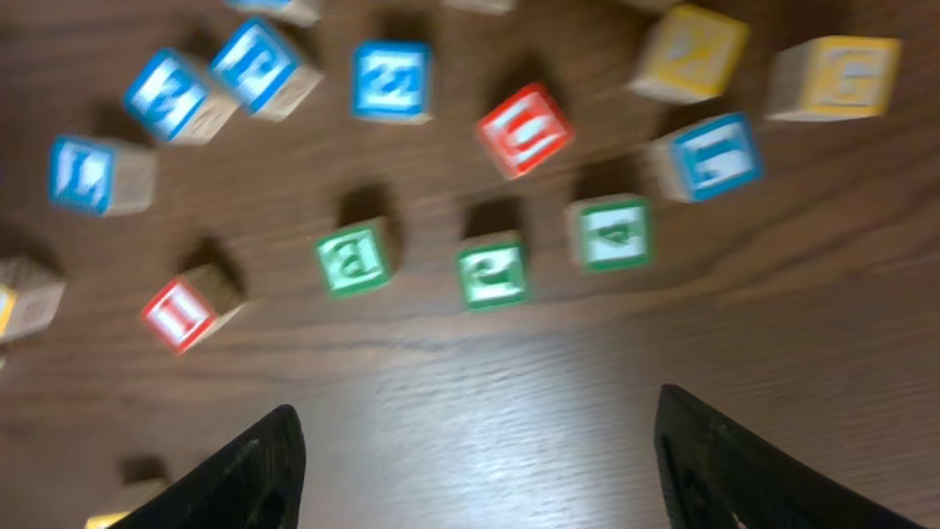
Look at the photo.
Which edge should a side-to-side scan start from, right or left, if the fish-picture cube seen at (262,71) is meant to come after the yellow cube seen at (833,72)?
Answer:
right
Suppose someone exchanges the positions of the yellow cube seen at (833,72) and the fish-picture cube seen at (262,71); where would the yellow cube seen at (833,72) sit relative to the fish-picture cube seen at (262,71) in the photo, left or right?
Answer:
left
